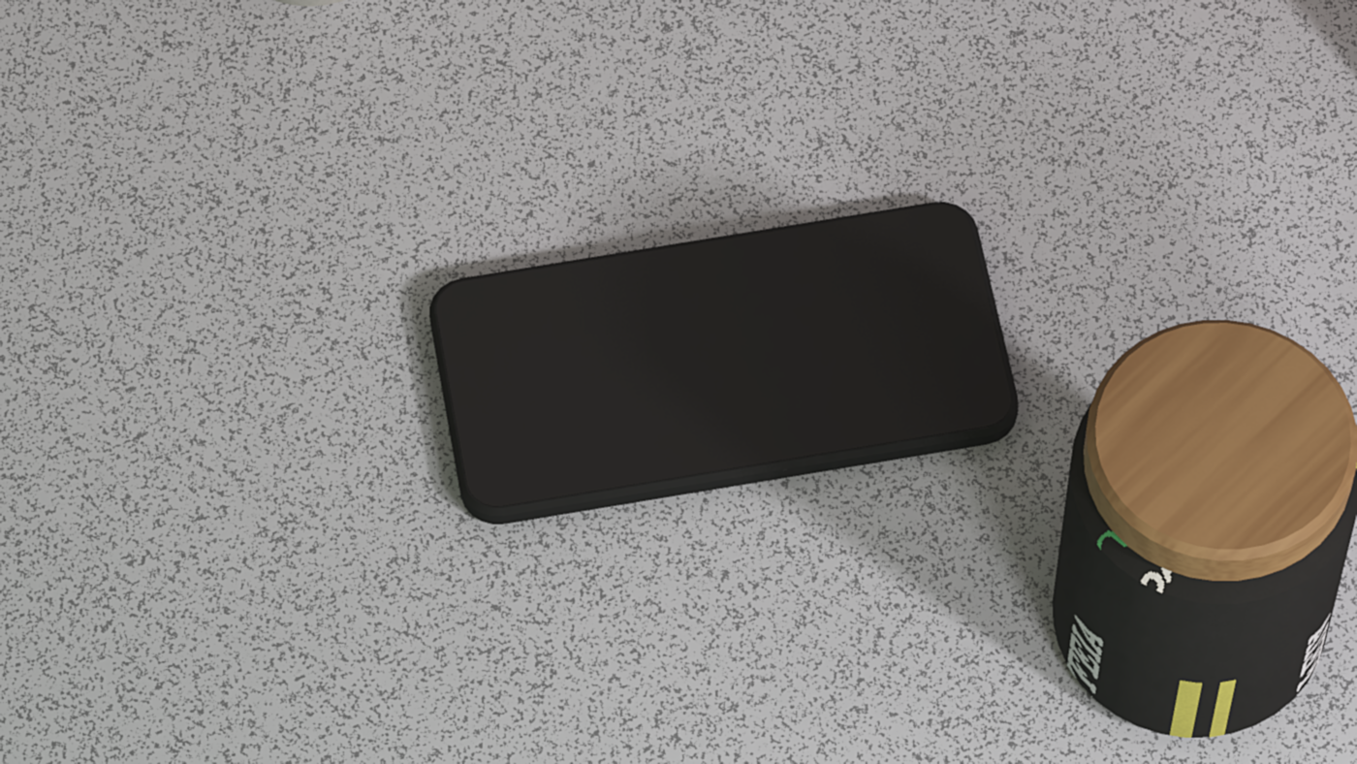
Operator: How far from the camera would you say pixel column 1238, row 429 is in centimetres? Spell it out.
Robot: One hundred eighteen centimetres
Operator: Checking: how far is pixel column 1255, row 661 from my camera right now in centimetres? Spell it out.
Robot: One hundred twenty-one centimetres
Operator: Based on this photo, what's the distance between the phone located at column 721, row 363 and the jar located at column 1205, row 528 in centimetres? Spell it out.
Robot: Eighteen centimetres
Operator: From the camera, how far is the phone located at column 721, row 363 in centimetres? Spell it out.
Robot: One hundred thirty centimetres
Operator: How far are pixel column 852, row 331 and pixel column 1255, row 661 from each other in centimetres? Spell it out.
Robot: Fifteen centimetres
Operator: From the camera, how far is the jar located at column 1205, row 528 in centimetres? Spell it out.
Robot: One hundred seventeen centimetres
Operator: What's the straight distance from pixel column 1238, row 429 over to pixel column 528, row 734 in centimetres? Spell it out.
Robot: Twenty centimetres
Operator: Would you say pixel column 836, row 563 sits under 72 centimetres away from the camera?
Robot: No
